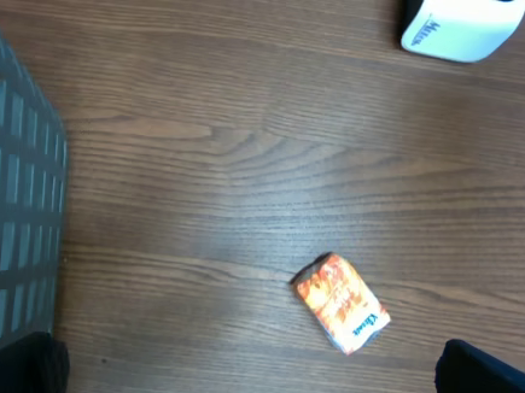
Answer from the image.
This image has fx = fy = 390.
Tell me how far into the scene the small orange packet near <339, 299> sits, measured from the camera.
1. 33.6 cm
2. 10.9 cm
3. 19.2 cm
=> 1
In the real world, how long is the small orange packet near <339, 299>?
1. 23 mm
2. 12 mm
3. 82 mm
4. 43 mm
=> 3
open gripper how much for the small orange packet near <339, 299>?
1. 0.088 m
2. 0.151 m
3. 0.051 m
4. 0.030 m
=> 3
